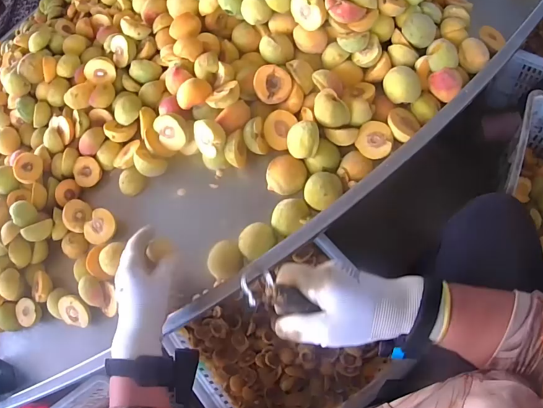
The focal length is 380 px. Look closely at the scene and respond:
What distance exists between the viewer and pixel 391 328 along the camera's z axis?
0.333 m

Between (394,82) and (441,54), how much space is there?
0.312 feet

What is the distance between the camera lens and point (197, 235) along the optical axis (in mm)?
602

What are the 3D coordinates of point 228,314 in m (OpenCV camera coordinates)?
(-0.081, 0.227, 0.758)

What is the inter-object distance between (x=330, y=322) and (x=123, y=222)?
0.440 meters

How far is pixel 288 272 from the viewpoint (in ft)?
1.201

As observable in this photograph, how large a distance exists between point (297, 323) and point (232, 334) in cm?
42.2

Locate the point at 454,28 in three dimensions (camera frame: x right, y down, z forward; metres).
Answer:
(0.336, -0.282, 0.559)

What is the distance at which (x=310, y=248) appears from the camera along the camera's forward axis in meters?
0.754

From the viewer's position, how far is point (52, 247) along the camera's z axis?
25.95 inches

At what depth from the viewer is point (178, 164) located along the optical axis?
64.4 cm

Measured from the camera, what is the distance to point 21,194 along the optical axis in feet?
2.137

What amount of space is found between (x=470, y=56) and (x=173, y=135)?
52.4 cm

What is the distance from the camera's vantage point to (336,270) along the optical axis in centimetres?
35.0

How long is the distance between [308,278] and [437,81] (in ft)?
1.286

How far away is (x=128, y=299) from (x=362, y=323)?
0.275 meters

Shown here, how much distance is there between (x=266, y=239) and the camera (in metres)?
0.562

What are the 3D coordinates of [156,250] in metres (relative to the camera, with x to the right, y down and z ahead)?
(-0.156, 0.066, 0.508)
